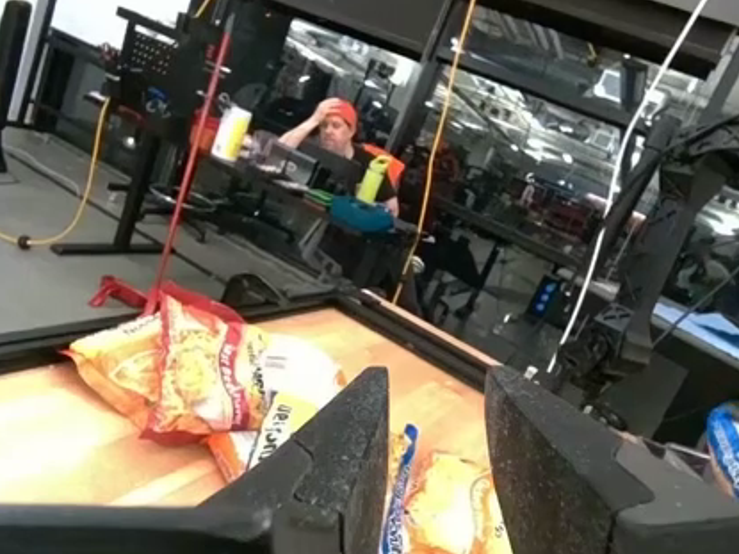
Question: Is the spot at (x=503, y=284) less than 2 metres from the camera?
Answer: No.

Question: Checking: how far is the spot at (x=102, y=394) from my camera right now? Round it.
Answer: About 0.4 metres.

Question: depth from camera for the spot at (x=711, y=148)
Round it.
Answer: About 0.7 metres.

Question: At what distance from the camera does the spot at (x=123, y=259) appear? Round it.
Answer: About 2.9 metres.

